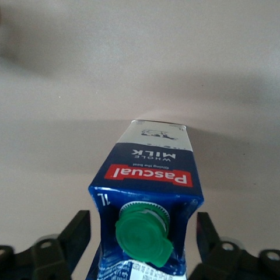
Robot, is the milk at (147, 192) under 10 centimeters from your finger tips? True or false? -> True.
